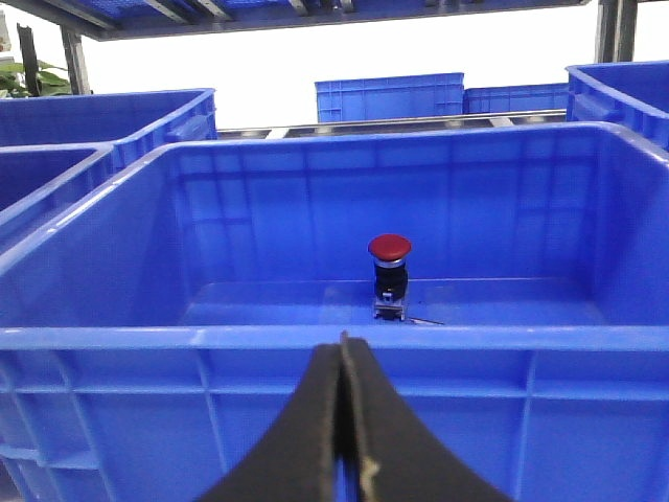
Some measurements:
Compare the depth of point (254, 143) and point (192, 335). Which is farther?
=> point (254, 143)
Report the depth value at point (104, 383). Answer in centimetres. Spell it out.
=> twenty-four centimetres
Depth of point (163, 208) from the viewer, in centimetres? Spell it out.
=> forty-nine centimetres
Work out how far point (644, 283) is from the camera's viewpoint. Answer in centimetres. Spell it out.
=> thirty-nine centimetres
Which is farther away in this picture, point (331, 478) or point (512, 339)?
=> point (512, 339)
